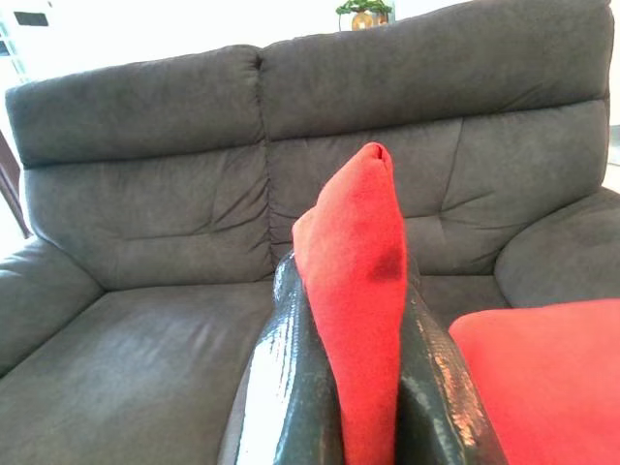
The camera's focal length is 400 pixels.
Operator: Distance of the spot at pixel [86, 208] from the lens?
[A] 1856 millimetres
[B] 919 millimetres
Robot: B
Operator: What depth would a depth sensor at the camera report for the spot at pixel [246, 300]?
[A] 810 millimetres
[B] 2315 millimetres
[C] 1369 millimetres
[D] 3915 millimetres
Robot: A
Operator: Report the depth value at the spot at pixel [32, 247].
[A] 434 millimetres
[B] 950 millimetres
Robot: B
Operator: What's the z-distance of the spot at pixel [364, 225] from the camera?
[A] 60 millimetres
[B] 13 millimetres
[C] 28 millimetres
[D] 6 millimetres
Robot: A
